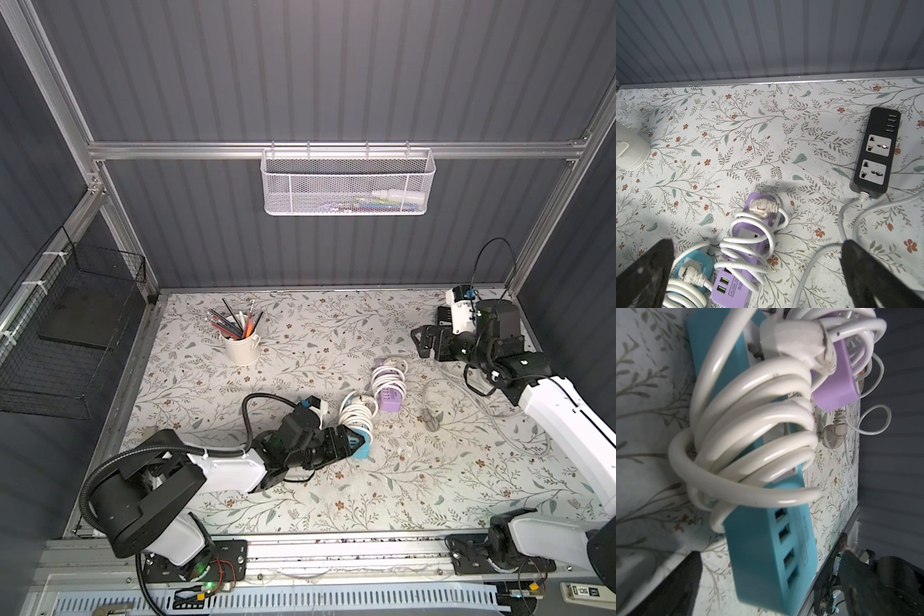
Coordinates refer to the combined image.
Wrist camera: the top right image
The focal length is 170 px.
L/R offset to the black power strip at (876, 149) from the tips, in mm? Right: 205 mm
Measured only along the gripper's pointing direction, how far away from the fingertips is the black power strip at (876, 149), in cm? 21.0 cm
